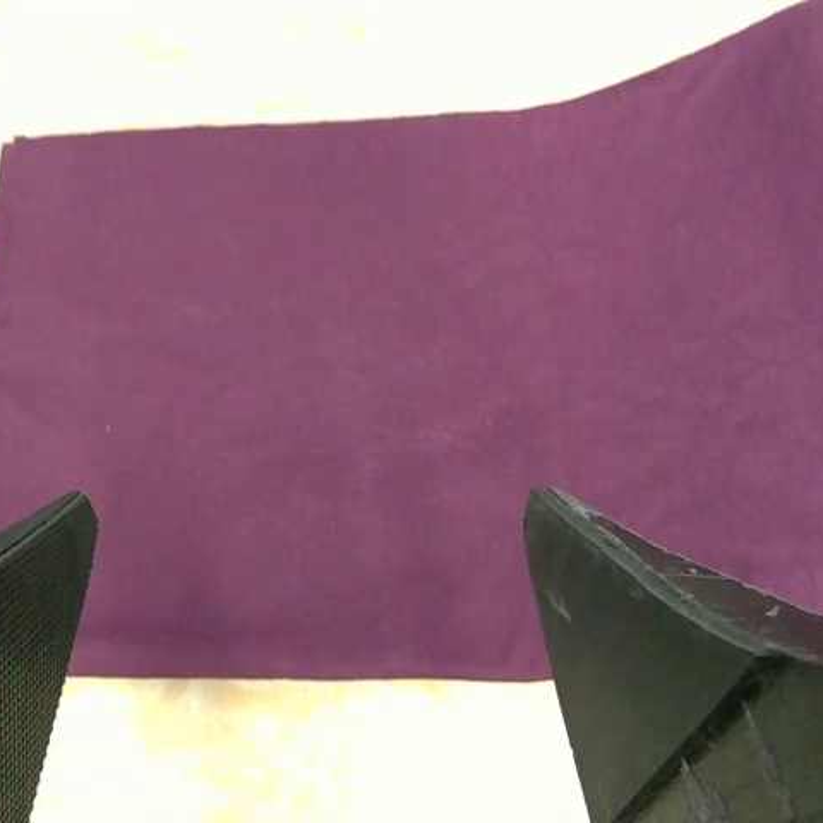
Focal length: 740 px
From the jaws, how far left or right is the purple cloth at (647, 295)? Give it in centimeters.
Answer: 15.9 cm to the right
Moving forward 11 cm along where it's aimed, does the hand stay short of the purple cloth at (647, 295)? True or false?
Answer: True
